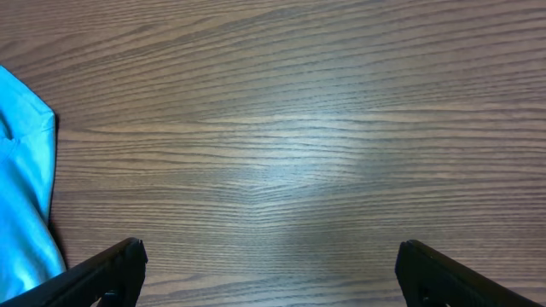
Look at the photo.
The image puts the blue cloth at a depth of 11.9 in.
